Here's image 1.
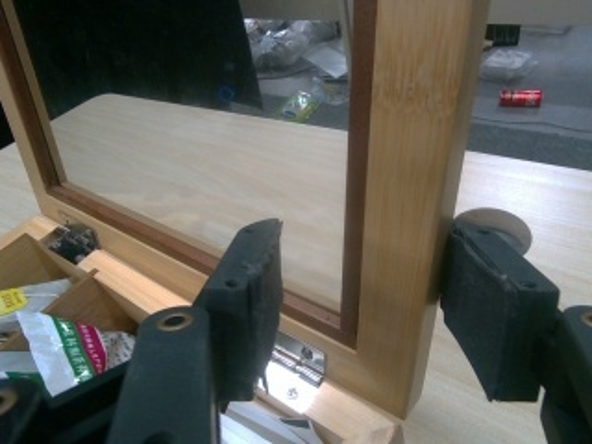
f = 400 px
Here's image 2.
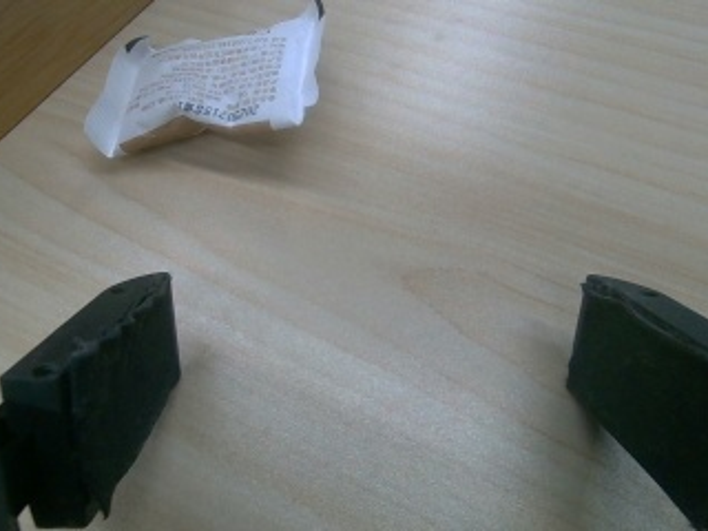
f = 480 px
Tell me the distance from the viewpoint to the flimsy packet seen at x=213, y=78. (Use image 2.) I'd estimate 12.3cm.
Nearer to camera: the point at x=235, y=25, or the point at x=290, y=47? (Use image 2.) The point at x=290, y=47 is closest.
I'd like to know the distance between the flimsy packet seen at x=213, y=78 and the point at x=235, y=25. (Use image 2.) Just about 4.6cm.
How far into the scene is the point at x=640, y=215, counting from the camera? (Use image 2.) The camera is 12.7cm from the point at x=640, y=215.
